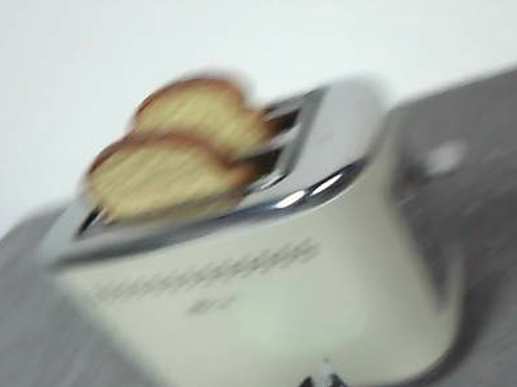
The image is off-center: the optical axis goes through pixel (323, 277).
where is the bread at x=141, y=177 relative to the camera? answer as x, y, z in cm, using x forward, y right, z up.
(36.0, -11.0, 6.1)
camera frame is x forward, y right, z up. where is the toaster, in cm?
(36.8, -5.9, -1.4)
